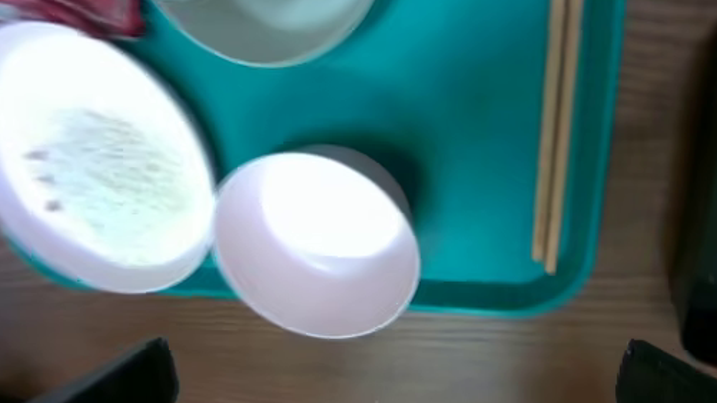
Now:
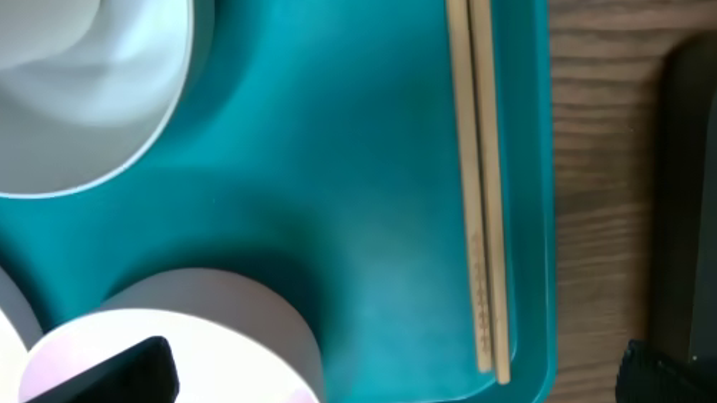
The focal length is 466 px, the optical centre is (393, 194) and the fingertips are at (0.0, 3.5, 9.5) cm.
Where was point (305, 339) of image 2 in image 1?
[409, 206]
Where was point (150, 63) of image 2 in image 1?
out of view
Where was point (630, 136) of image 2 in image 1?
[682, 85]
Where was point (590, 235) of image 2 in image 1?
[639, 161]
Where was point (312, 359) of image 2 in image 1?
[412, 220]
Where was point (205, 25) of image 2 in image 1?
out of view
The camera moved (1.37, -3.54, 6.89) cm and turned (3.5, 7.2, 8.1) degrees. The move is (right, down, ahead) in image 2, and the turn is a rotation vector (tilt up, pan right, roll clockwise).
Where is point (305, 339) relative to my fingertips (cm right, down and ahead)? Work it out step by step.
In image 1: (409, 206)
Lens distortion: small
With the camera's turn undone = (409, 206) rotated by (-3.5, -7.2, -8.1) degrees = (354, 236)
Shift in y = 236 - 339 = -103 px
Pixels from centre = 236 - 194 = 42 px
Depth = (focal length × move down - pixels from centre × move ahead) / shift = (466 × (-3.54) - 42 × 6.89) / (-103) = (-1649.64 - 289.38) / (-103) = -1939.02 / (-103) = 18.8 cm
Right of the camera = (x - centre x) × depth / focal length = (305 - 393) × 18.8 / 466 = -3.6 cm
Down from the camera = (y - centre y) × depth / focal length = (339 - 194) × 18.8 / 466 = 5.8 cm
From the fingertips = (right, down, depth) - fingertips = (-3.6, 5.8, 18.8) - (0.0, 3.5, 9.5) = (-3.6, 2.3, 9.3) cm
Between the fingers? no
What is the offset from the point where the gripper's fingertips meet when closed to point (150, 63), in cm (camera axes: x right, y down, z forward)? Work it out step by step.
In image 1: out of view, so can't triangulate
Estimated depth ≈ 16.6 cm
Right of the camera = (x - centre x) × depth / focal length = (150 - 393) × 16.6 / 466 = -8.7 cm
Down from the camera = (y - centre y) × depth / focal length = (63 - 194) × 16.6 / 466 = -4.7 cm
From the fingertips = (right, down, depth) - fingertips = (-8.7, -4.7, 16.6) - (0.0, 3.5, 9.5) = (-8.7, -8.2, 7.1) cm
Between the fingers? no
